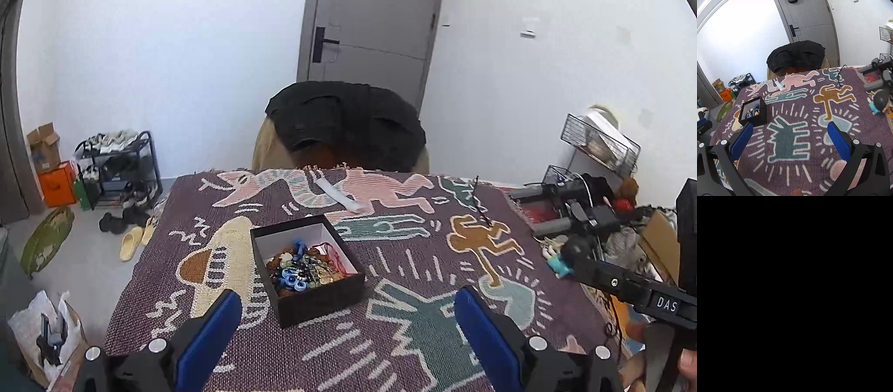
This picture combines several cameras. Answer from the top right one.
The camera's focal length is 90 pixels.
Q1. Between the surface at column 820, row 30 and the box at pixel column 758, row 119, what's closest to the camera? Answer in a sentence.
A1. Out of the surface at column 820, row 30 and the box at pixel column 758, row 119, closest to the camera is the box at pixel column 758, row 119.

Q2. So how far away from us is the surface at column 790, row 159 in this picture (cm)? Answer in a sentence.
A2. Measured from the camera, the surface at column 790, row 159 is 22 cm away.

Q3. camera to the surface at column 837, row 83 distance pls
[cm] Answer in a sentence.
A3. In camera coordinates, the surface at column 837, row 83 has a depth of 41 cm.

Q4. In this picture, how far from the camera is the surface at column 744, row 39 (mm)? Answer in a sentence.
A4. Relative to the camera, the surface at column 744, row 39 sits at a depth of 1356 mm.

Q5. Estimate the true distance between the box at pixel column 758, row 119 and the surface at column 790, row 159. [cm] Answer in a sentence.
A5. The actual distance between the box at pixel column 758, row 119 and the surface at column 790, row 159 is close to 19 cm.

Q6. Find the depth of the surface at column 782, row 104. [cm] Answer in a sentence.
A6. Seen from the camera, the surface at column 782, row 104 lies at a depth of 41 cm.

